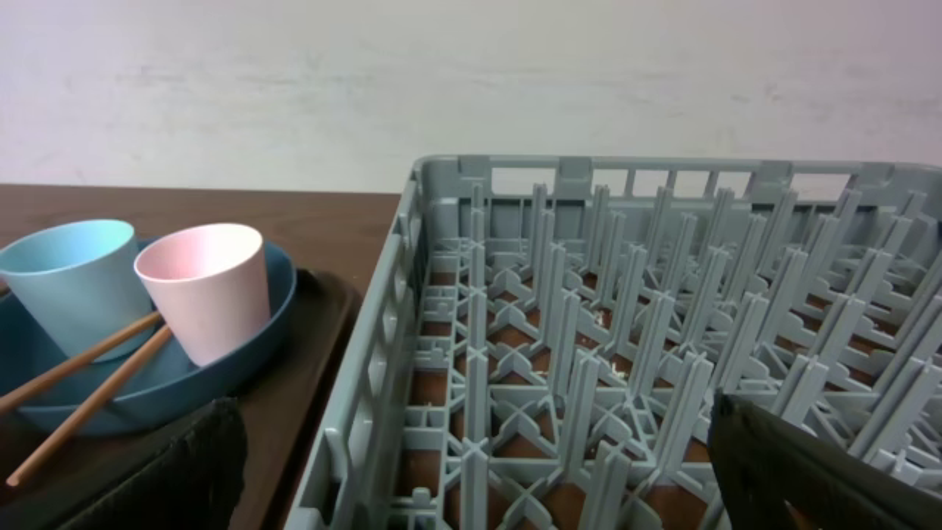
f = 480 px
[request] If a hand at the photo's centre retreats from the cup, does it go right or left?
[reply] right
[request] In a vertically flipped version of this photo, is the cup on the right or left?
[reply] left
